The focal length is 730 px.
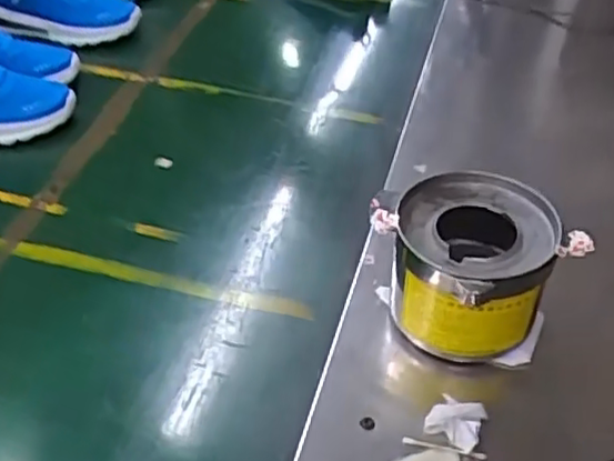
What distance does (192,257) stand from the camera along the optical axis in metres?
0.793

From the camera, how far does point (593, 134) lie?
1324 mm

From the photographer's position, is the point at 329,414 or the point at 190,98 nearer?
the point at 329,414

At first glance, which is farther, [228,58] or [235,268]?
[228,58]

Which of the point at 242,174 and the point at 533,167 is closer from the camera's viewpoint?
the point at 242,174

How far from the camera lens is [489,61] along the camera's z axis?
3.616 ft

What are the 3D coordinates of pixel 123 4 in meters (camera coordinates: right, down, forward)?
(-0.265, -0.327, 1.104)

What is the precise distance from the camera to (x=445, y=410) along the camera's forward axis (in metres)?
0.594

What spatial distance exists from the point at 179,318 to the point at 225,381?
97 mm

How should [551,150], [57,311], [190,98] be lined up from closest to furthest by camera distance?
[57,311] → [190,98] → [551,150]

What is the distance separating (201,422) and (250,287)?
0.165 meters

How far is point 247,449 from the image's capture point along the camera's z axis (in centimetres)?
62.8

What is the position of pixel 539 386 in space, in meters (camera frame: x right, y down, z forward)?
(0.209, 0.140, 0.638)

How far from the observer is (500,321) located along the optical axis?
0.599 meters

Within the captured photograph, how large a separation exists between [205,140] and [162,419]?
0.402 m

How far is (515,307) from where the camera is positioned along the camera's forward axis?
0.596 meters

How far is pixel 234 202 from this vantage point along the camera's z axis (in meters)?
0.853

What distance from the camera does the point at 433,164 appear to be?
1079mm

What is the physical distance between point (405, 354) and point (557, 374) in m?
0.138

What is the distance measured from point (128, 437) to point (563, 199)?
37.99 inches

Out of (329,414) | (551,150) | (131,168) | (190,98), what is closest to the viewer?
(329,414)

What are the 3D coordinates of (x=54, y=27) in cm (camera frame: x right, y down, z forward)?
(-36.7, -29.5, 111.1)

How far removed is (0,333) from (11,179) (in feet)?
1.000
